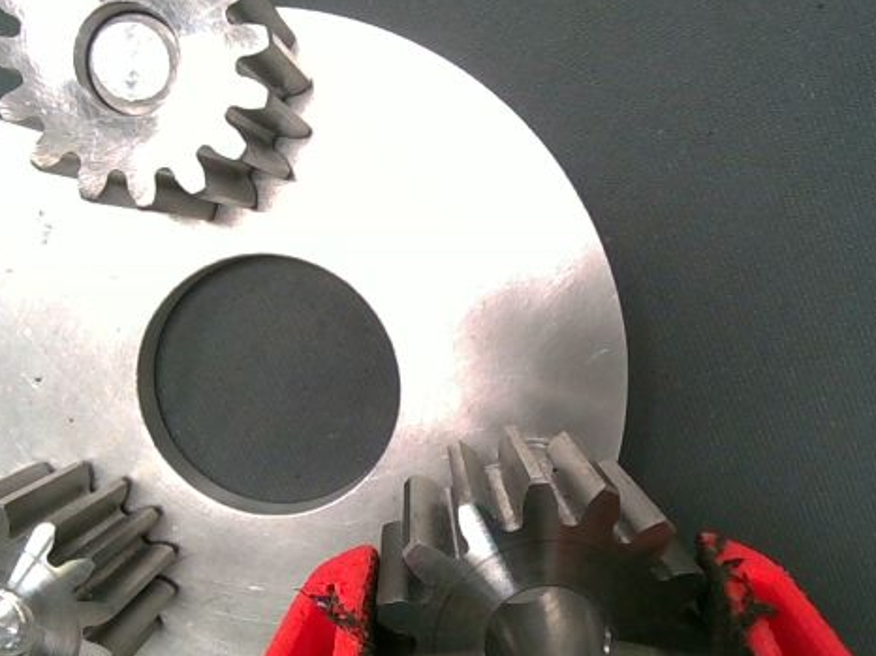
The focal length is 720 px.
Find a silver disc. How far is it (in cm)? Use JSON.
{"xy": [427, 198], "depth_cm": 13.8}
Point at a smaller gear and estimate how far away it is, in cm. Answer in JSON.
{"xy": [27, 591], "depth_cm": 11.9}
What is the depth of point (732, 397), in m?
0.15
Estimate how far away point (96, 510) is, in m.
0.13
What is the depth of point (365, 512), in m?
0.14
